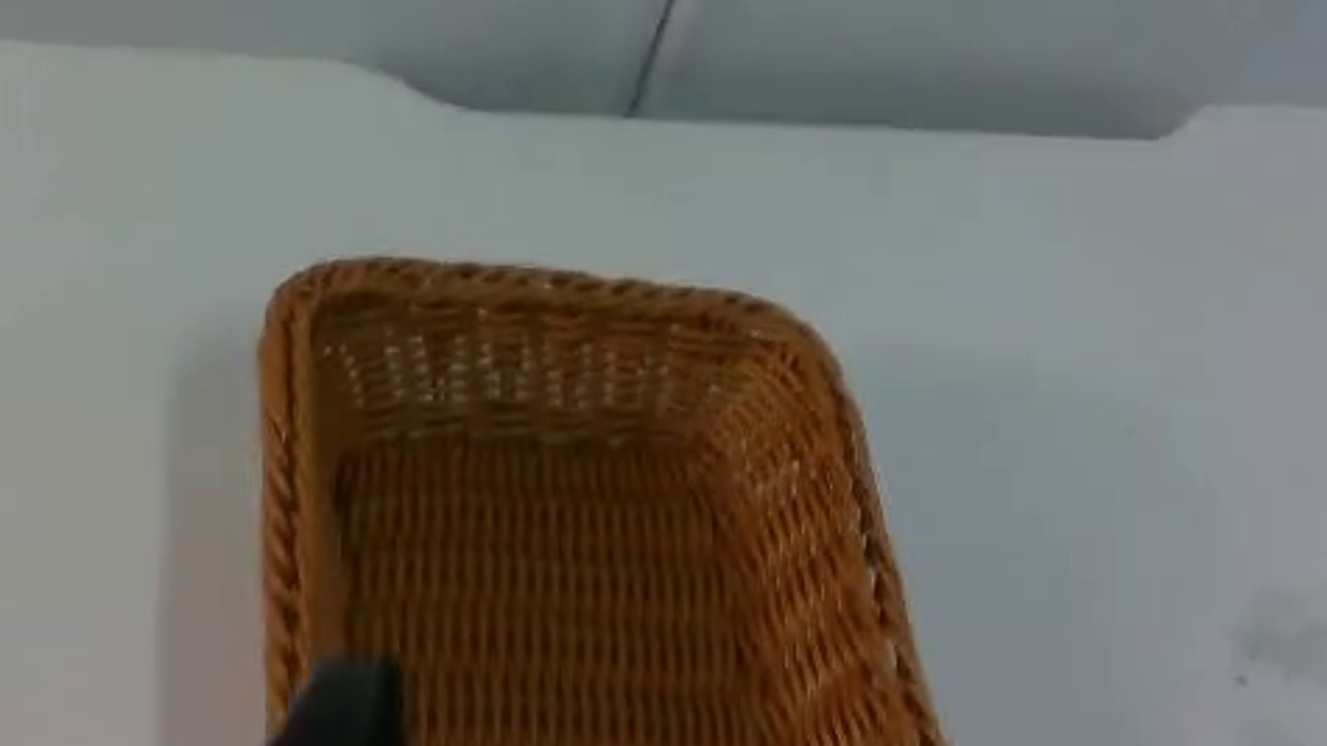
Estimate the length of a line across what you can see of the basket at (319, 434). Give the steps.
Real size ~ 18.8 cm
Opposite edges: (266, 597), (903, 597)
Apparent size = 903 - 266 = 637 px
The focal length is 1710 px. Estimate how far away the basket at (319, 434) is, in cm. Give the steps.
Distance from the camera = focal length * real size / apparent size = 1710 * 18.8 / 637 = 50.5 cm
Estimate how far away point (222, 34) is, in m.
0.703
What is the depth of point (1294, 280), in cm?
75.7
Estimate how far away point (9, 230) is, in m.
0.619
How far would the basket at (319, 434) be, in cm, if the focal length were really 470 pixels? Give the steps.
Distance from the camera = focal length * real size / apparent size = 470 * 18.8 / 637 = 13.9 cm
